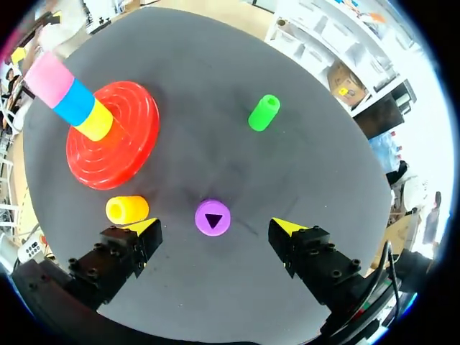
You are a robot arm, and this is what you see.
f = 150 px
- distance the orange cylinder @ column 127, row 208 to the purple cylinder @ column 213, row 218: 83 millimetres
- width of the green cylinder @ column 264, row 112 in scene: 27 millimetres
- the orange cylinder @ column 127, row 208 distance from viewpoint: 121 millimetres
